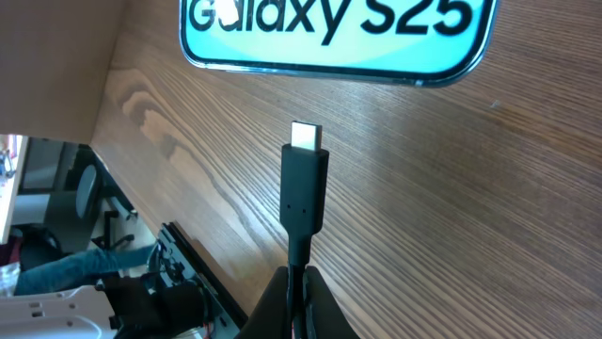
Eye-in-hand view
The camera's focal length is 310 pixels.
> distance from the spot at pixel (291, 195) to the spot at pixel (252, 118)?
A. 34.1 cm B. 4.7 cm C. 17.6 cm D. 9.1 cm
A. 34.1 cm
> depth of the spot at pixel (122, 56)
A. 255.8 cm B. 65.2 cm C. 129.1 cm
B. 65.2 cm
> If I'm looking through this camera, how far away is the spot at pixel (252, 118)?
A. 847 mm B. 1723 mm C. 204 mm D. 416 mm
D. 416 mm
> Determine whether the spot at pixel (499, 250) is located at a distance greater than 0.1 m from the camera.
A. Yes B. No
A. Yes
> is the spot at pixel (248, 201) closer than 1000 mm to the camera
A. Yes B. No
A. Yes
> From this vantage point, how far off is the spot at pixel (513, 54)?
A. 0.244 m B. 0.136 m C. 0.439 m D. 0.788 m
A. 0.244 m
